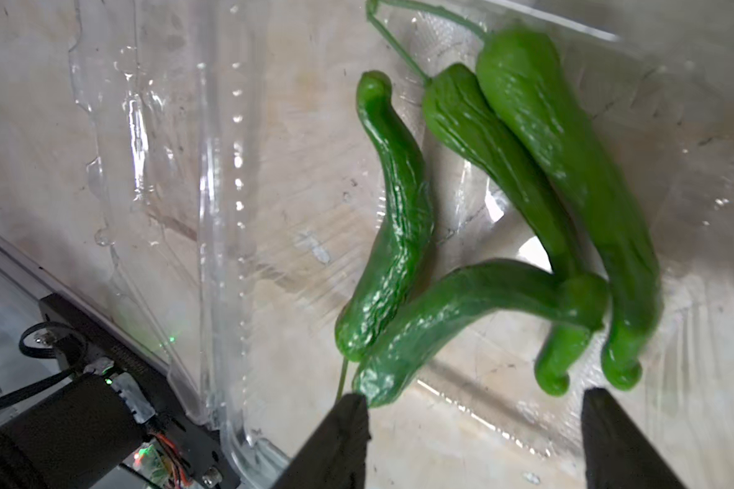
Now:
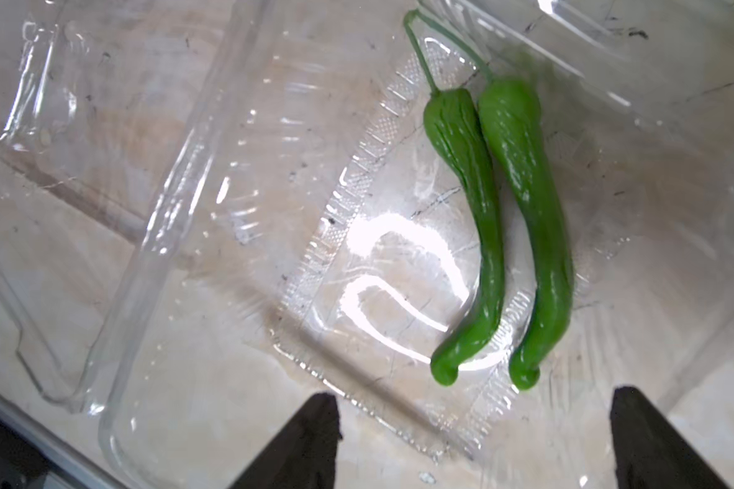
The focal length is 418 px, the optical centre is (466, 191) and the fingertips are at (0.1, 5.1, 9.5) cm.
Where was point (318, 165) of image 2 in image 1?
[370, 180]
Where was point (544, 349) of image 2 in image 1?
[636, 346]
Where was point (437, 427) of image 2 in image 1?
[536, 425]
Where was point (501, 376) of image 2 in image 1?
[595, 373]
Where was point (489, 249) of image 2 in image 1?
[550, 242]
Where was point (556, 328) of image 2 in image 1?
[643, 325]
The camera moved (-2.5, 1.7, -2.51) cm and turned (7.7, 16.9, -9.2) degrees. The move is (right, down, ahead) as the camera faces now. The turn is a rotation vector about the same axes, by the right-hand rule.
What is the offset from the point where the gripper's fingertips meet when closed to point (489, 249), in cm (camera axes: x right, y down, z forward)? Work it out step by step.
Same point in image 1: (550, 242)
Lens distortion: small
Corrected for the turn = (550, 242) rotated by (-7.7, -16.9, 9.2) degrees = (412, 303)
Disparity in x = 412 - 489 = -77 px
Pixels from centre = 412 - 466 = -54 px
Depth = (focal length × move right - pixels from centre × move ahead) / disparity = (418 × (-2.5) - (-54) × (-2.51)) / (-77) = (-1045 - 135.54) / (-77) = -1180.54 / (-77) = 15.3 cm
Right of the camera = (x - centre x) × depth / focal length = (489 - 466) × 15.3 / 418 = 0.8 cm
Down from the camera = (y - centre y) × depth / focal length = (249 - 191) × 15.3 / 418 = 2.1 cm
Offset = (right, down, depth) - fingertips = (0.8, 2.1, 15.3) - (0.1, 5.1, 9.5) = (0.7, -3.0, 5.8) cm
Is that point where the fingertips would close? no
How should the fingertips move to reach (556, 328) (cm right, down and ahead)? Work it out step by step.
Same point in image 1: (643, 325)
Lens distortion: small
Corrected for the turn = (643, 325) rotated by (-7.7, -16.9, 9.2) degrees = (489, 395)
Disparity in x = 489 - 556 = -67 px
Pixels from centre = 489 - 466 = 23 px
Depth = (focal length × move right - pixels from centre × move ahead) / disparity = (418 × (-2.5) - 23 × (-2.51)) / (-67) = (-1045 - (-57.73)) / (-67) = -987.27 / (-67) = 14.7 cm
Right of the camera ≈ 3.2 cm
Down from the camera ≈ 4.5 cm
Offset = (right, down, depth) - fingertips = (3.2, 4.5, 14.7) - (0.1, 5.1, 9.5) = (3.1, -0.6, 5.2) cm
Is that point where the fingertips would close? no
